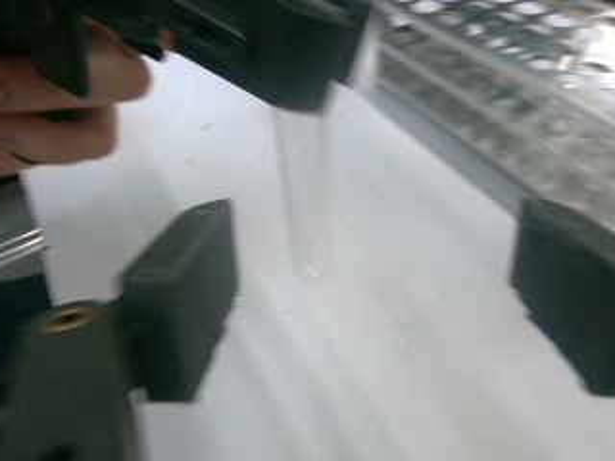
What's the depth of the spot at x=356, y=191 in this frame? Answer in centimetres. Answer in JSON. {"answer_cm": 27.2}
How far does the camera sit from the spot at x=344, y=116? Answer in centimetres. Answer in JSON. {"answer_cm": 32.5}
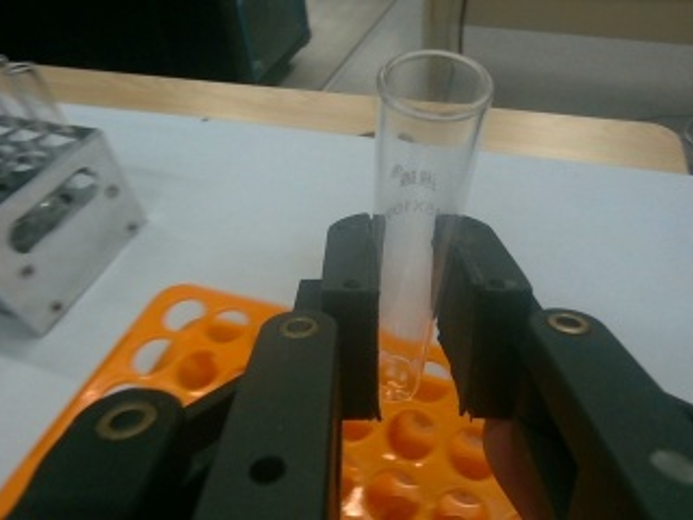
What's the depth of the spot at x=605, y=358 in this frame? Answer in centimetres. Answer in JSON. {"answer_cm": 6.3}
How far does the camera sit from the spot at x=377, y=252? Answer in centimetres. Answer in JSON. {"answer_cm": 8.6}
